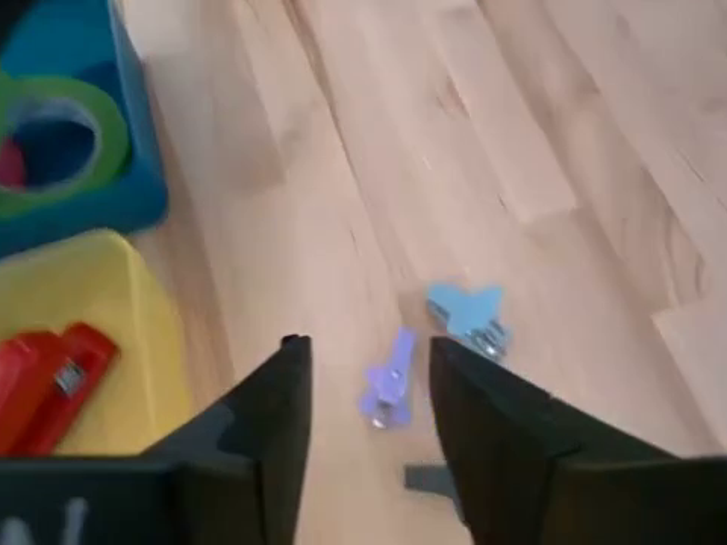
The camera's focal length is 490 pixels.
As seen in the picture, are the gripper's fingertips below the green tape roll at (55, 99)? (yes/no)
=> Yes.
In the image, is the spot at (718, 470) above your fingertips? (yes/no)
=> No.
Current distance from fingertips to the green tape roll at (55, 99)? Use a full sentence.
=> The distance from the fingertips to the green tape roll at (55, 99) is 35.0 cm.
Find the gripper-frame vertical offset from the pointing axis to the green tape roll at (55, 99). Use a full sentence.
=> The up/down move of the end effector in its own frame that lines it up with the green tape roll at (55, 99) is 5.7 cm up.
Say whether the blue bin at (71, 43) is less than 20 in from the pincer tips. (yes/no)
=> yes
